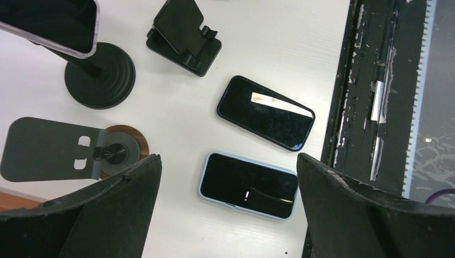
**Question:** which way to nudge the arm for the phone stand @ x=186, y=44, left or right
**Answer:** left

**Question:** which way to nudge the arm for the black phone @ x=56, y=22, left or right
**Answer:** left

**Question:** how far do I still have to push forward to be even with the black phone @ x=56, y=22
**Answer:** 14.4 cm

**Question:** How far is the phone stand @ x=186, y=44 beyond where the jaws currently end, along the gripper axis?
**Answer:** 23.0 cm

